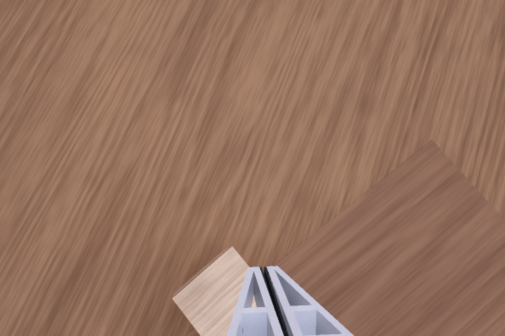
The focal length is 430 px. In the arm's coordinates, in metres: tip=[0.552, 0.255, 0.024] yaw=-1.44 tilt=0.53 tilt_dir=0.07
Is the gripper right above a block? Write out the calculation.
Block: pixel (213, 294)
Going straight down, the gripper lands at: (230, 271)
Gap right in the image ~ -0.011 m
Gap up in the image ~ -0.013 m
Image right, in the arm's axes = (cos(yaw), sin(yaw)) = (cos(-1.44), sin(-1.44)) = (0.130, -0.991)
Image up, in the arm's axes = (-sin(yaw), cos(yaw)) = (0.991, 0.130)
Move = gap right * image right + gap up * image up = -0.011 * (0.130, -0.991) + (-0.013) * (0.991, 0.130) = (-0.014, 0.009) m
Target = tip + move = (0.552, 0.255) + (-0.014, 0.009) = (0.538, 0.264) m
Length of the move = sqrt((-0.014)**2 + 0.009**2) = 0.017 m
Lined up (within 0.02 m)? 0.017 < 0.02, so yes
